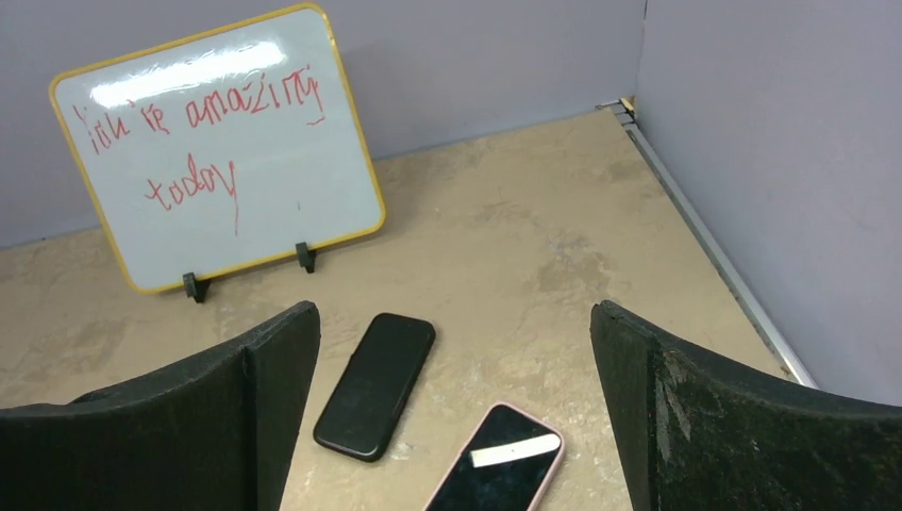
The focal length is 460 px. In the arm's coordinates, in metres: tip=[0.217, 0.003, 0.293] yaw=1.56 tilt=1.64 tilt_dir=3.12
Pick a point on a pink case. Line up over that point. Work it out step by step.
Pink case: pixel (555, 463)
Where the gripper would land: below the picture
Gap right in the picture ≈ 0.026 m
Gap up in the picture ≈ 0.044 m
Picture right, in the arm's axes = (cos(yaw), sin(yaw)) = (cos(1.56), sin(1.56)) = (0.011, 1.000)
Picture up, in the arm's axes = (-sin(yaw), cos(yaw)) = (-1.000, 0.011)
Move = gap right × picture right + gap up × picture up = 0.026 × (0.011, 1.000) + 0.044 × (-1.000, 0.011) = (-0.044, 0.026) m
New position = tip + move = (0.217, 0.003) + (-0.044, 0.026) = (0.173, 0.029) m
Length of the move = √((-0.044)² + 0.026²) = 0.051 m
Already lined up (within 0.02 m)? 0.051 ≥ 0.02, so no
